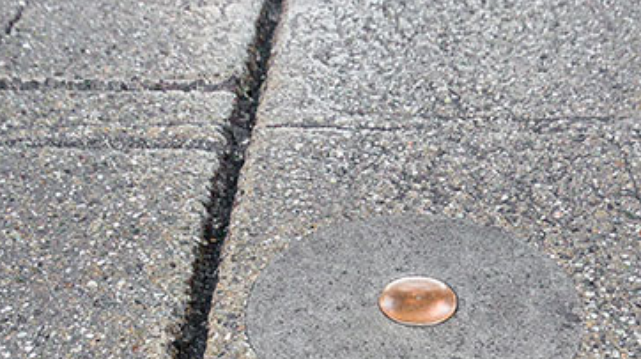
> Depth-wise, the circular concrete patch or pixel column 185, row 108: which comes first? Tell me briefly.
Closer: the circular concrete patch
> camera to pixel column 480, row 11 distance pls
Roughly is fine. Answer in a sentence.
That's 1.26 m.
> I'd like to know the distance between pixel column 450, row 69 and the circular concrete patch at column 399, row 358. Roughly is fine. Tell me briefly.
About 0.29 m, straight-line.
